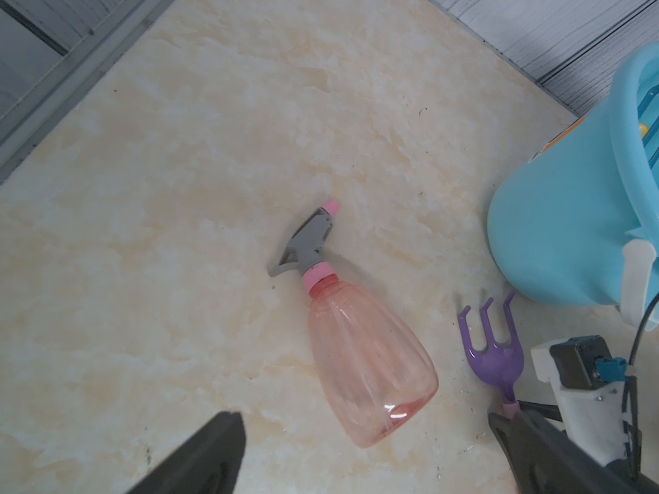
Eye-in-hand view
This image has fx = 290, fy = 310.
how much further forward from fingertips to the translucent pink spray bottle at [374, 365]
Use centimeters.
8.9

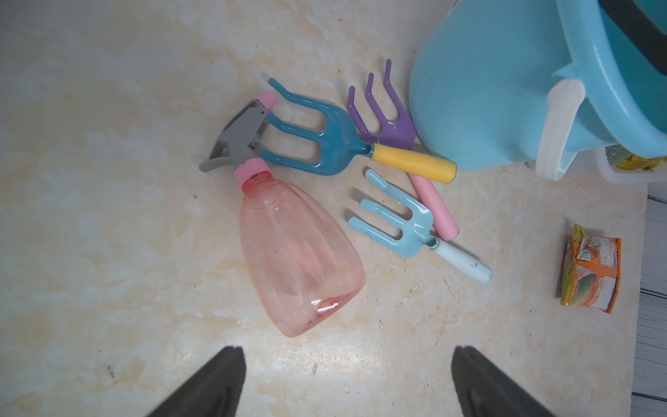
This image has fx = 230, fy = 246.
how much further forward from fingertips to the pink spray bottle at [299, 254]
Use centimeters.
7.7

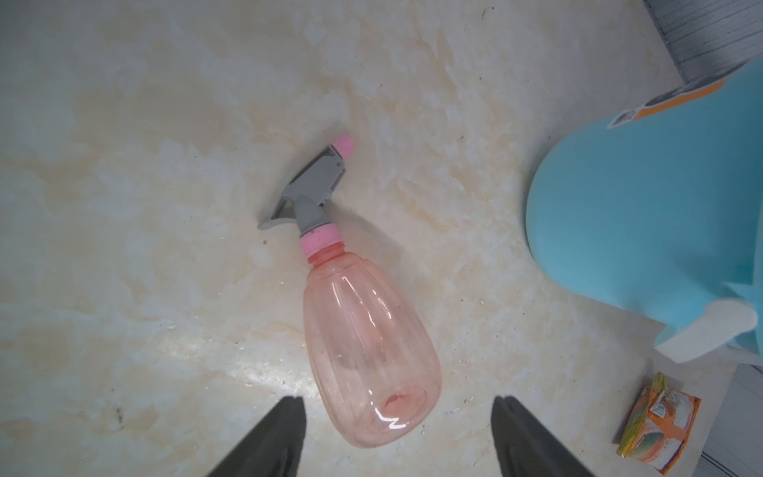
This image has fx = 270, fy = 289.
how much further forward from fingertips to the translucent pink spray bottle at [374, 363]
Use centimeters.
5.6

